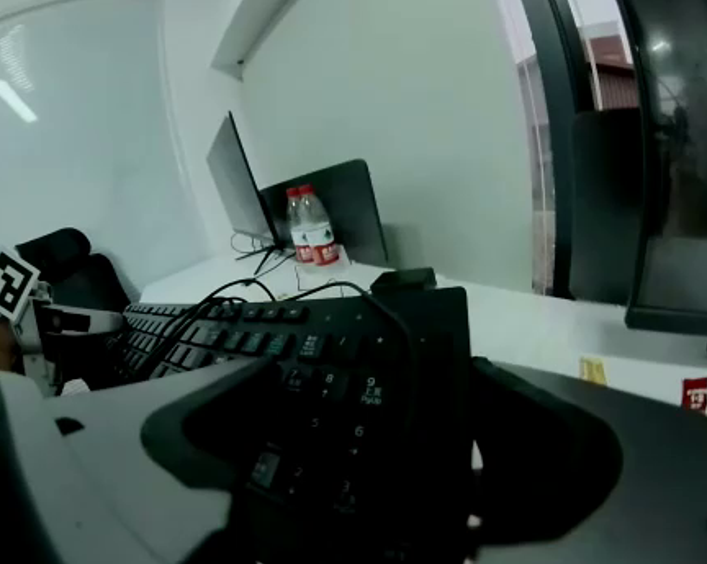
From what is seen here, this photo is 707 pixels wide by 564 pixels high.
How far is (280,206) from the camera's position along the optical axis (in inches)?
29.54

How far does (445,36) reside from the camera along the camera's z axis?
344 mm

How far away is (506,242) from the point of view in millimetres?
498

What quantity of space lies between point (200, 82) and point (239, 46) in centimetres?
28.5

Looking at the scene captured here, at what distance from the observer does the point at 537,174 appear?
15.48 inches

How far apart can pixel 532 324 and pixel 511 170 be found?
0.329 metres

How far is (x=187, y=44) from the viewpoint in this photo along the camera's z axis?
794mm

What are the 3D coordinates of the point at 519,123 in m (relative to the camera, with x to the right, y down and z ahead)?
(0.324, -0.299, 0.354)

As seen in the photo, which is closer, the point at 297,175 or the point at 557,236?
the point at 557,236

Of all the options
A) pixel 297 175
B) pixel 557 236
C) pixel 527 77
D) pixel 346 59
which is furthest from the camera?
pixel 297 175

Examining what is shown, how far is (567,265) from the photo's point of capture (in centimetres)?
47.3

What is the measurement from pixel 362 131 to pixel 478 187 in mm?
381

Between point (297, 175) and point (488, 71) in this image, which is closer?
point (488, 71)

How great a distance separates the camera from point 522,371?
0.278 ft

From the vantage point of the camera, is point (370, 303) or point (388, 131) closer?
point (370, 303)

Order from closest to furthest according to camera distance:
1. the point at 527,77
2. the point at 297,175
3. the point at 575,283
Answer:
the point at 575,283
the point at 527,77
the point at 297,175

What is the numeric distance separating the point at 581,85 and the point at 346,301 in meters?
0.632

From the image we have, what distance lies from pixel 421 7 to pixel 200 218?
1.255 metres

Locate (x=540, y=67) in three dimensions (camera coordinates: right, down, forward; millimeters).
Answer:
(387, -428, 304)

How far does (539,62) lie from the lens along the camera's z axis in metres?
0.301

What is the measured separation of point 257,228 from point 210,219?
0.655m

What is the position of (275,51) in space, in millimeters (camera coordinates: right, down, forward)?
(-346, -920, 725)

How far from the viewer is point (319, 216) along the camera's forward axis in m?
0.544
